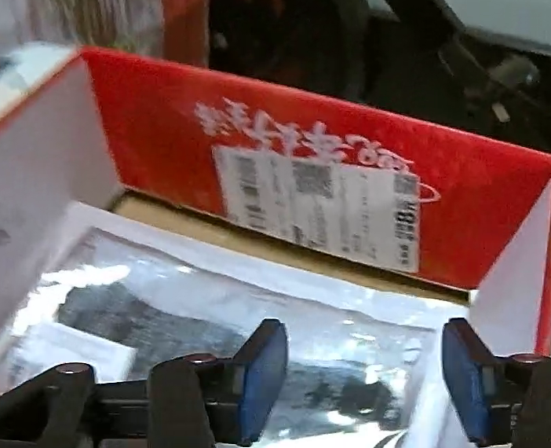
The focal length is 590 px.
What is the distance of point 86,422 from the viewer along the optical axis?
0.088m

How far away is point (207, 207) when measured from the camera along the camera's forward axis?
15.89 inches

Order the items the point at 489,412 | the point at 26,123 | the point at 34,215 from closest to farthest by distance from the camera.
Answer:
the point at 489,412 < the point at 26,123 < the point at 34,215

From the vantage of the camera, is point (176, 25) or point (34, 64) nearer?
point (34, 64)

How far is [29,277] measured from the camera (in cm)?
35.9

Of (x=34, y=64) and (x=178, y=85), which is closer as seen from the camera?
(x=178, y=85)

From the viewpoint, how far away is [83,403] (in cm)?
9.0

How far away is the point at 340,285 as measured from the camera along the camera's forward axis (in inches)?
12.80

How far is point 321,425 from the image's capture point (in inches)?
10.70

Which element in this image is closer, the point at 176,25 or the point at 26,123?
the point at 26,123

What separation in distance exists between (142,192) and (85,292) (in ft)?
0.376

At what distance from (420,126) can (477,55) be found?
424 millimetres

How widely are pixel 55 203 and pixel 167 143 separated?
86mm

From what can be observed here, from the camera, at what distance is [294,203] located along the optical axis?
0.364 metres

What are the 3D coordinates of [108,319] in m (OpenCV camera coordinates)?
(-0.094, 0.053, 0.318)

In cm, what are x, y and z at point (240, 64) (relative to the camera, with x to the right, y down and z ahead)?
(-6.8, -28.8, 104.1)

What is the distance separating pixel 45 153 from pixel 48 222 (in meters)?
0.045

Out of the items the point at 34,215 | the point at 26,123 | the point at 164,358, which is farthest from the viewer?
the point at 34,215

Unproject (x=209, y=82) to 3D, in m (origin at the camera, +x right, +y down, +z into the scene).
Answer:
(-0.039, -0.081, 0.334)

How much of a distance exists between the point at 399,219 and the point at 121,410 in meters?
0.262

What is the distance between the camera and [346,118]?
31.0 centimetres

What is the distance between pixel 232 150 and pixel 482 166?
5.94 inches

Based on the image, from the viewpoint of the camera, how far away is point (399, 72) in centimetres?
93.5
